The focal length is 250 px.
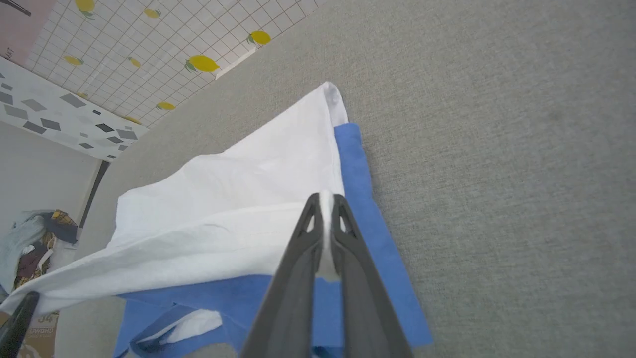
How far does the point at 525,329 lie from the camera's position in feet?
0.384

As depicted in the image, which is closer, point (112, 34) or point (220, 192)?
point (220, 192)

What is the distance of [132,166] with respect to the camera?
484 millimetres

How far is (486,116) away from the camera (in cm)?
15.8

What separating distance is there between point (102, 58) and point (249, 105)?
978mm

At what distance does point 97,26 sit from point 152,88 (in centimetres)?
28.0

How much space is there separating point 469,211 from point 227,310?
0.174 m

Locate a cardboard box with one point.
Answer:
(44, 331)

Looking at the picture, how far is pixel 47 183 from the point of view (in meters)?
1.422

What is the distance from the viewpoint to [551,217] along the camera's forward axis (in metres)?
0.125

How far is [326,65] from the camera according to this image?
0.260 m

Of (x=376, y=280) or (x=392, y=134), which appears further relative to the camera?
(x=392, y=134)

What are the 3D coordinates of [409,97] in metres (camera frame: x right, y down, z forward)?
(0.071, -0.063, 0.191)

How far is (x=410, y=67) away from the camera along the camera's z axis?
20.1cm

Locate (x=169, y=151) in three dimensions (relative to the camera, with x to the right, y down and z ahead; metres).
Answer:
(-0.242, -0.043, 0.396)

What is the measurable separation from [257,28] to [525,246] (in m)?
0.932

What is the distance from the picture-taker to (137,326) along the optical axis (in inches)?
9.98

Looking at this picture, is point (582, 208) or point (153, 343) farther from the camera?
point (153, 343)
